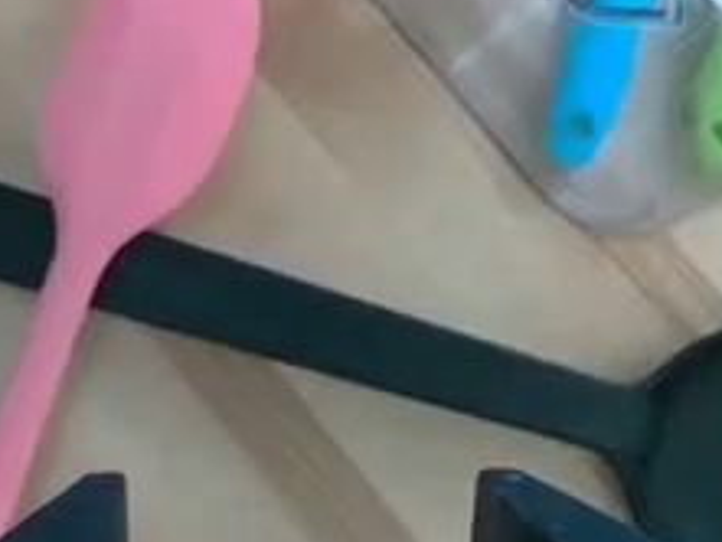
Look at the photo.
Input: What's the z-distance of the pink spatula near (115, 158) from the camera (centimeters)?
Output: 22.4 cm
Input: What is the distance between the camera and the black spoon near (491, 386) (centimeters)?
Output: 24.8 cm
Input: Out of the spot at (8, 435) and the spot at (655, 520), which one is the farther away?
Output: the spot at (655, 520)
Input: Distance of the spot at (619, 99) from the lens (centimeters)?
Output: 27.8 cm
Input: What's the distance from my viewpoint to the spot at (664, 380) (centimeters)?
Output: 26.1 cm
Input: Can you estimate how far the black spoon near (491, 386) is from the spot at (8, 435) (centimeters)?
Output: 10.9 cm
Input: i need the depth for the spot at (553, 191)
In centimeters, please.
Output: 27.8 cm
